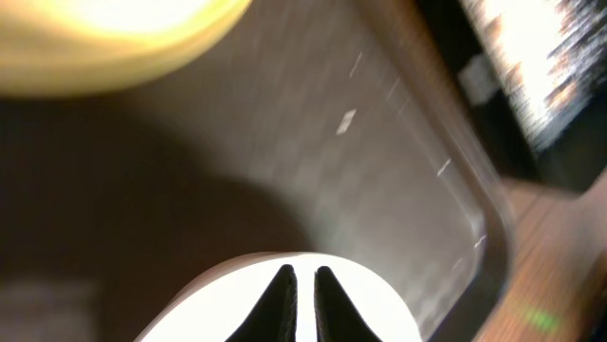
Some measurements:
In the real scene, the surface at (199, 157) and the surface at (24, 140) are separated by 0.064 meters, point to point.
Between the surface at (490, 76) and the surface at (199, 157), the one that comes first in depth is the surface at (199, 157).
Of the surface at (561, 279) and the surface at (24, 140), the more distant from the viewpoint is the surface at (561, 279).
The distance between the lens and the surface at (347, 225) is 0.168 meters.
